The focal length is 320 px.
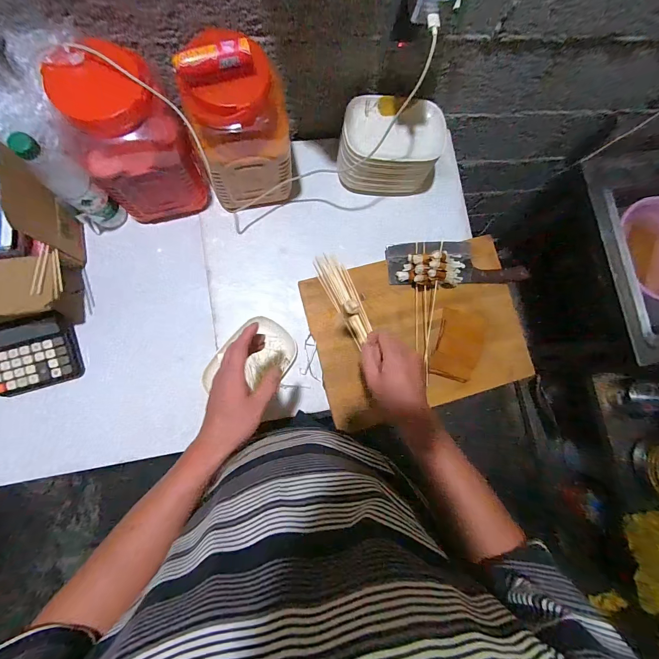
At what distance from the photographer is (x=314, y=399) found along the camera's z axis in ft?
2.136

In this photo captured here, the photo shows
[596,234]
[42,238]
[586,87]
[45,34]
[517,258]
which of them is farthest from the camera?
[517,258]

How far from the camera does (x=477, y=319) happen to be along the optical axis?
690mm

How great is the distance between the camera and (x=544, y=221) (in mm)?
994

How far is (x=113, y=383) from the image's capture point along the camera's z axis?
653 mm

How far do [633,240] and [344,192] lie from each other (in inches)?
43.36

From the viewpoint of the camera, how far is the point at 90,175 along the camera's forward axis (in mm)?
519

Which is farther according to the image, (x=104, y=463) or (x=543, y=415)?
(x=543, y=415)

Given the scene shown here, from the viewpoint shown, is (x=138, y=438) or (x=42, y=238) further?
(x=138, y=438)

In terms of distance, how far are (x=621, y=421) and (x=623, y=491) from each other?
10.79 inches

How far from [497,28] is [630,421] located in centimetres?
128.9

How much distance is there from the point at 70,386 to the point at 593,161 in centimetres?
136.0

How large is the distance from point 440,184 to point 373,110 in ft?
0.739

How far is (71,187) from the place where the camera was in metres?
0.526

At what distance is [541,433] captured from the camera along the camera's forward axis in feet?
4.956

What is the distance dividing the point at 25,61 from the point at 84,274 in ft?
1.075

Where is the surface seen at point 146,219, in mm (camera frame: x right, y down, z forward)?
(-364, -219, 633)

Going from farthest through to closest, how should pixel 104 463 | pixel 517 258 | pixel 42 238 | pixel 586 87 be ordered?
pixel 517 258 > pixel 586 87 > pixel 104 463 > pixel 42 238

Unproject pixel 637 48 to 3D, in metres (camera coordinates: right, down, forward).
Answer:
(0.645, -0.588, 0.665)

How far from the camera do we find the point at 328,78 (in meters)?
0.599

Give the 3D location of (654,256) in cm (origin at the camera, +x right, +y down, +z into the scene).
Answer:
(108.4, -24.5, 106.2)

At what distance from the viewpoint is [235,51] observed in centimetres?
41.8
